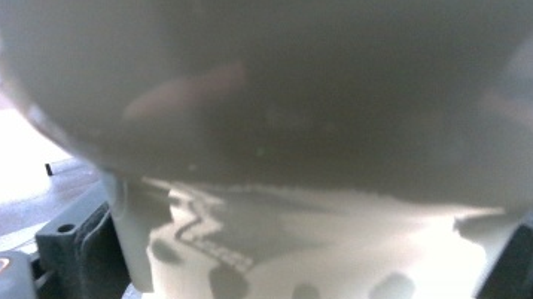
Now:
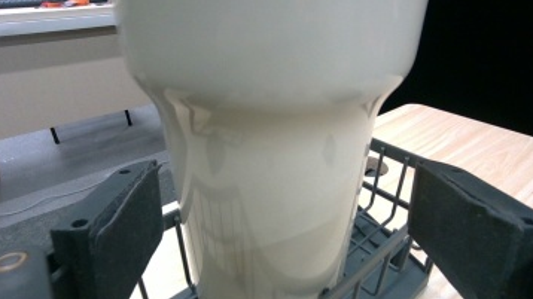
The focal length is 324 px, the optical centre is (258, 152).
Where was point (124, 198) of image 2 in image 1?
on the gripper
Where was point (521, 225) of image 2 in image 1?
on the gripper
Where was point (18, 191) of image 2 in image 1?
[6, 228]
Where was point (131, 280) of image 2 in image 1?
on the gripper
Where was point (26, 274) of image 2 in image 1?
on the gripper
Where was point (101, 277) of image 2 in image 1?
on the gripper
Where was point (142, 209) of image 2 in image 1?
on the gripper
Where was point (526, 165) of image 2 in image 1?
out of view
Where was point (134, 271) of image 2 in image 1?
on the gripper
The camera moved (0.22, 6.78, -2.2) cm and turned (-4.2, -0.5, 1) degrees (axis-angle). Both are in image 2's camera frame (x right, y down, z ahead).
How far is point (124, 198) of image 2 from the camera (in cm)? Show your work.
Same point in image 1: it moves with the camera, so can't triangulate
Depth ≈ 7.8 cm
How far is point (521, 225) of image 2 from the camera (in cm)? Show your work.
Same point in image 1: it moves with the camera, so can't triangulate
Depth ≈ 6.3 cm
